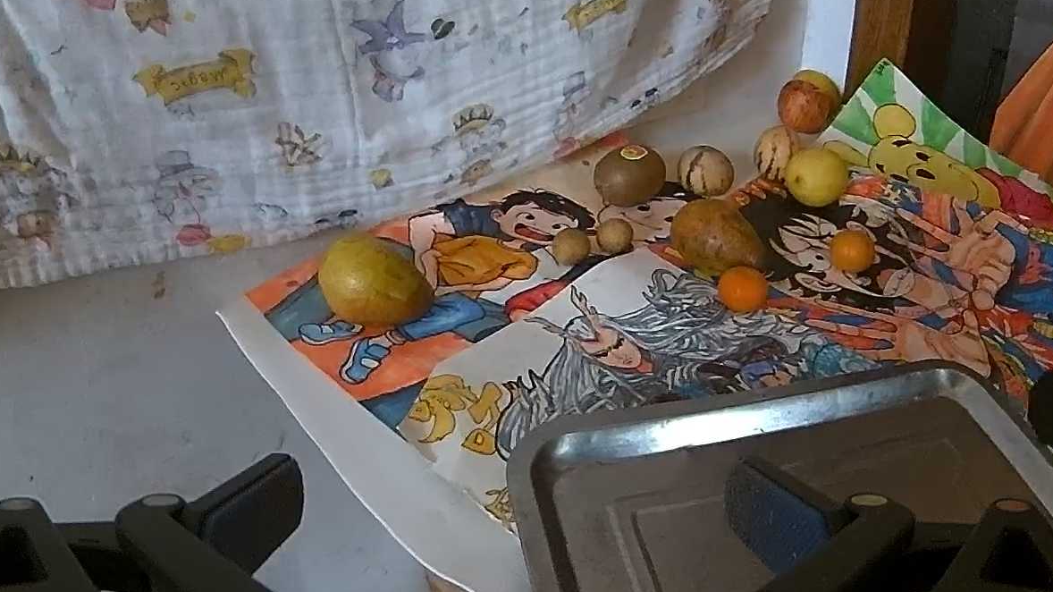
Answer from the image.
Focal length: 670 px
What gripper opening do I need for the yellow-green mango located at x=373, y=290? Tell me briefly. The yellow-green mango located at x=373, y=290 is approximately 7cm in width.
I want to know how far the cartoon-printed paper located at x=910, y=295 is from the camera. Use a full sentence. In camera coordinates, the cartoon-printed paper located at x=910, y=295 has a depth of 44cm.
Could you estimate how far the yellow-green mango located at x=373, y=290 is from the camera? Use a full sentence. From the look of it, the yellow-green mango located at x=373, y=290 is 39cm from the camera.
